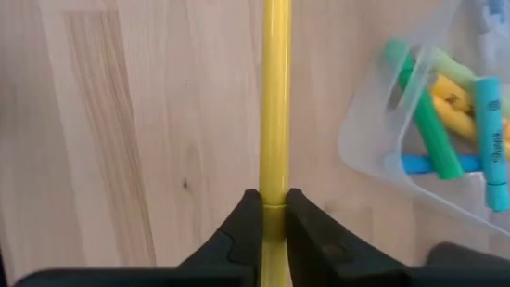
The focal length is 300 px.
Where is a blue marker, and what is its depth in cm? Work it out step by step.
Pixel: (488, 97)
Edges: (485, 78), (498, 211)
Apparent size = √((498 − 485)² + (211 − 78)²) = 134 px
Real size ≈ 12.2 cm
Distance = focal length × real size ÷ apparent size = 300 × 12.2 ÷ 134 = 27.3 cm
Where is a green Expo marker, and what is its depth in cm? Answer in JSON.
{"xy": [435, 136], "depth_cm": 25.7}
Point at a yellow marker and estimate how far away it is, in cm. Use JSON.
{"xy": [457, 121], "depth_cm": 27.6}
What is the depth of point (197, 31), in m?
0.244
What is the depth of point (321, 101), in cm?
27.0
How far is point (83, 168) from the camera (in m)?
0.229
